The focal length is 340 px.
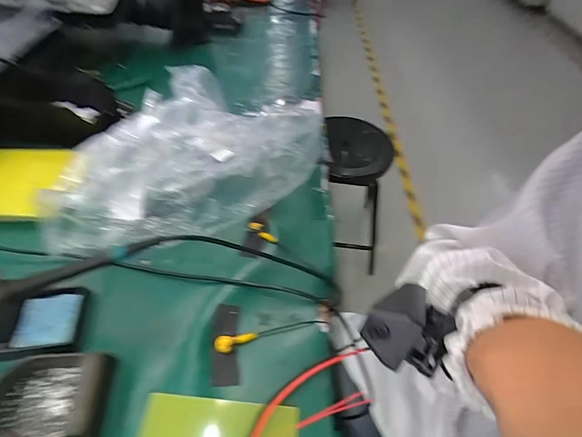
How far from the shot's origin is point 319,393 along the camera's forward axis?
1.129 ft

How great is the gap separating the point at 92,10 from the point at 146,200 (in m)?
0.540

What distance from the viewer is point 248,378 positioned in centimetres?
34.9

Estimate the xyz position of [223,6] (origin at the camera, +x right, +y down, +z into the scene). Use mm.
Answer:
(-205, -641, 1034)

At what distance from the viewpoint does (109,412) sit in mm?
318

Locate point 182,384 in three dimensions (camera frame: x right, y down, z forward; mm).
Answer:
(-107, 163, 335)

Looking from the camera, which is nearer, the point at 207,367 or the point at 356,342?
the point at 207,367

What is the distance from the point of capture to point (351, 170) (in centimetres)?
105.9

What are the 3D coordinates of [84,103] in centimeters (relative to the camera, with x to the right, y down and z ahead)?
(-38.1, -21.3, 61.9)

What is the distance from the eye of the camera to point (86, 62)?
73.9 cm

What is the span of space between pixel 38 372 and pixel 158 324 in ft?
0.392

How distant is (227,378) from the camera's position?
34.6 cm

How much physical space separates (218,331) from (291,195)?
21.9 centimetres

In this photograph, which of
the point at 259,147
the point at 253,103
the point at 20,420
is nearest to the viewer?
the point at 20,420

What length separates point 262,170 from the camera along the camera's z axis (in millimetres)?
514

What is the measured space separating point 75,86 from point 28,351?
0.474 metres

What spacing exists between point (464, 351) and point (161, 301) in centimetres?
32.3

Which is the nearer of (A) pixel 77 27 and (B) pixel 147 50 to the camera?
(A) pixel 77 27

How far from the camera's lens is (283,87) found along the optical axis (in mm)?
740

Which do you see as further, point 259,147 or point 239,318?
point 259,147

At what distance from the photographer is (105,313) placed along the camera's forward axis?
15.02 inches

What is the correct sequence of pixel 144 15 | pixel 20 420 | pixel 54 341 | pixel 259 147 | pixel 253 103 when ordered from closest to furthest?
pixel 20 420 < pixel 54 341 < pixel 259 147 < pixel 253 103 < pixel 144 15

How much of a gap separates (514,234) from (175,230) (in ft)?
1.188
